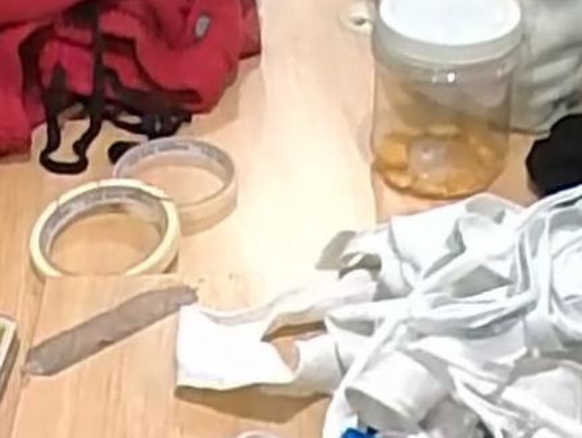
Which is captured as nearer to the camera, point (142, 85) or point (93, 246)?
point (93, 246)

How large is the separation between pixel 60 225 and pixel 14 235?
0.030 m

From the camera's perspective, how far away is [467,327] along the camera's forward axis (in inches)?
17.20

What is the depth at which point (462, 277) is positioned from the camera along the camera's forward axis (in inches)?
19.69

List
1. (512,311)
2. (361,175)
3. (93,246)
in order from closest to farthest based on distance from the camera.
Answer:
(512,311) < (93,246) < (361,175)

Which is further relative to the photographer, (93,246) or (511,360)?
(93,246)

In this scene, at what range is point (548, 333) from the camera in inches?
17.37

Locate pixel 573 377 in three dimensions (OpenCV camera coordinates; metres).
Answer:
(0.117, 0.066, 0.444)

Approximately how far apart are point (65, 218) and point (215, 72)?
0.193 metres

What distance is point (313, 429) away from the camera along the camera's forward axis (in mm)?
525

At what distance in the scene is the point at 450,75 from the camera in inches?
26.56

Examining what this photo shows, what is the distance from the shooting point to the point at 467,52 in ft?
2.152

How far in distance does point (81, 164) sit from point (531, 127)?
0.332 m

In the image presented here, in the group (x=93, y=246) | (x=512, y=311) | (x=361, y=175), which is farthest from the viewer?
(x=361, y=175)

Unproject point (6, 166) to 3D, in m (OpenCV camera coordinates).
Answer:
(-0.205, -0.037, 0.749)

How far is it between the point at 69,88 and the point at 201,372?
1.121 ft

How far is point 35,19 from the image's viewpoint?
74.3 centimetres

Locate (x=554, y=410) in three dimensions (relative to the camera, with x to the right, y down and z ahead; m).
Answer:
(0.110, 0.080, 0.450)

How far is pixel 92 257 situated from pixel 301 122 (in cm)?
21.1

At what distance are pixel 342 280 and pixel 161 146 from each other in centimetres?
23.4

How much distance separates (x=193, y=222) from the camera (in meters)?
0.712

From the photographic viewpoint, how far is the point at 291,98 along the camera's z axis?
2.695 feet

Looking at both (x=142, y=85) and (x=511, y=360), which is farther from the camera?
(x=142, y=85)
